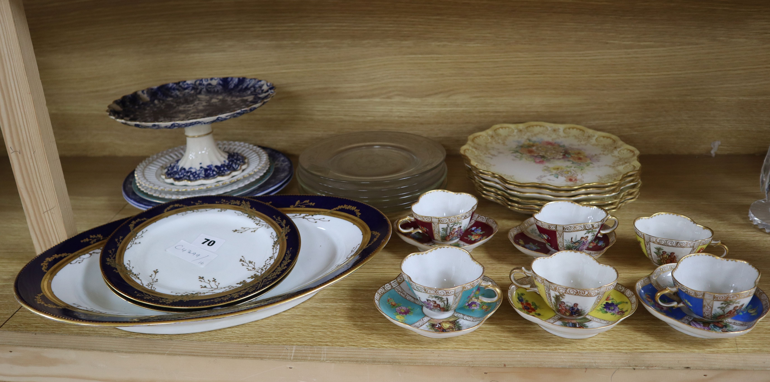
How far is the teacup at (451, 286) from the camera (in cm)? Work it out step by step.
Edges: (401, 263), (500, 297)
True size ~ 14.1 cm
Size in pixels = sqrt((500 - 401)**2 + (297 - 263)**2) = 105 px
Focal length ~ 500 px
Depth = focal length * true size / size in pixels = 500 * 14.1 / 105 = 67.1 cm
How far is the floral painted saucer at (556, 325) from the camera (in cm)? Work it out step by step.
Edges: (509, 303), (637, 302)
True size ~ 15.3 cm
Size in pixels = sqrt((637 - 509)**2 + (303 - 302)**2) = 128 px
Depth = focal length * true size / size in pixels = 500 * 15.3 / 128 = 59.8 cm
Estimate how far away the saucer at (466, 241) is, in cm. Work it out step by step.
Edges: (395, 231), (497, 230)
True size ~ 15.8 cm
Size in pixels = sqrt((497 - 395)**2 + (231 - 230)**2) = 102 px
Depth = focal length * true size / size in pixels = 500 * 15.8 / 102 = 77.5 cm
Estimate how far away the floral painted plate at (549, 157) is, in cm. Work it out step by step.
Edges: (460, 149), (640, 165)
True size ~ 33.6 cm
Size in pixels = sqrt((640 - 460)**2 + (165 - 149)**2) = 181 px
Depth = focal length * true size / size in pixels = 500 * 33.6 / 181 = 92.8 cm
